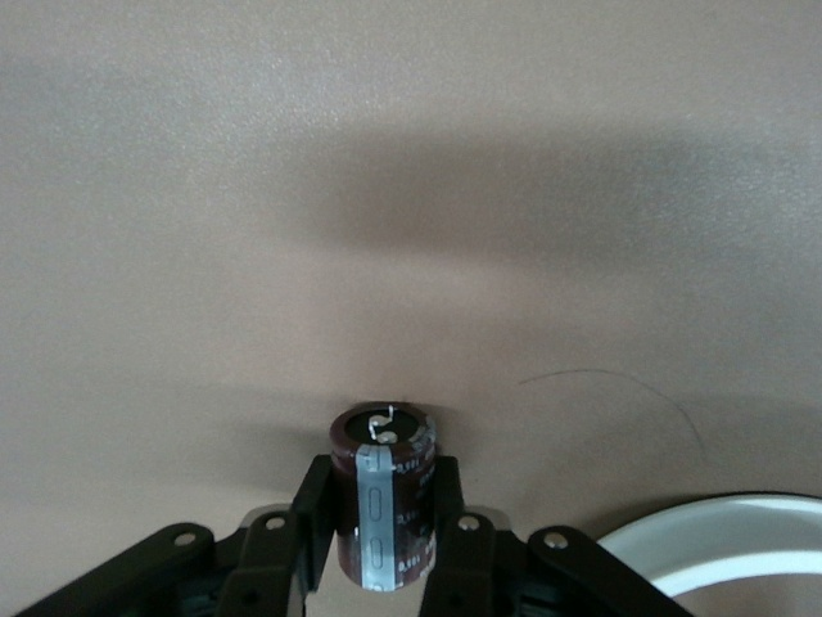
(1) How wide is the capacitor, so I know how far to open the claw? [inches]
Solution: 1.0in.
